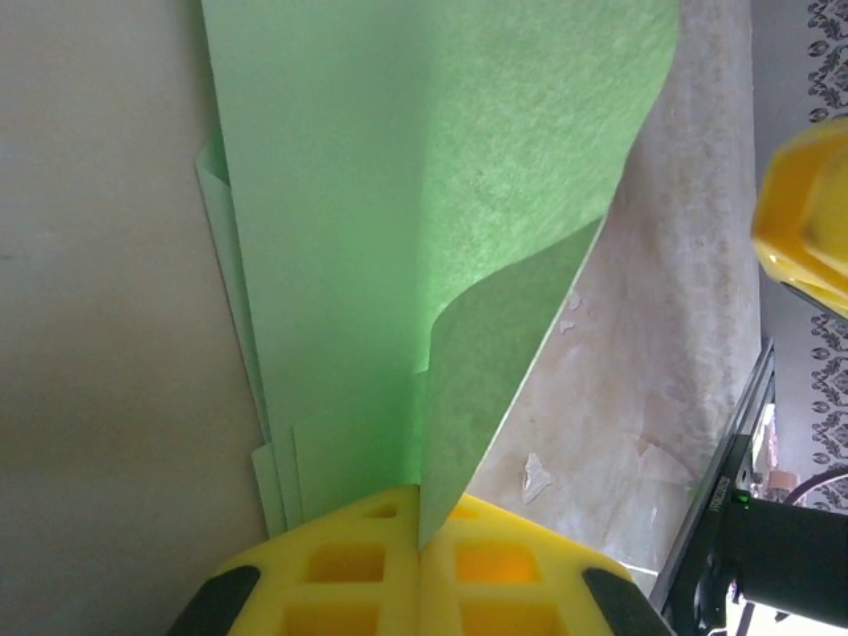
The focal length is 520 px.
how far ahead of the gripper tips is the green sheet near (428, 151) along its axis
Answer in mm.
33 millimetres
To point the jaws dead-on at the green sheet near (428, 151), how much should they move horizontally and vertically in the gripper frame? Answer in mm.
right: 1 millimetre, up: 58 millimetres
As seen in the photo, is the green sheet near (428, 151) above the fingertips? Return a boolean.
true
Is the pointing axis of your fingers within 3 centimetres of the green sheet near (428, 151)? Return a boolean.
false
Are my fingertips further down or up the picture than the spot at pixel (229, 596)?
up
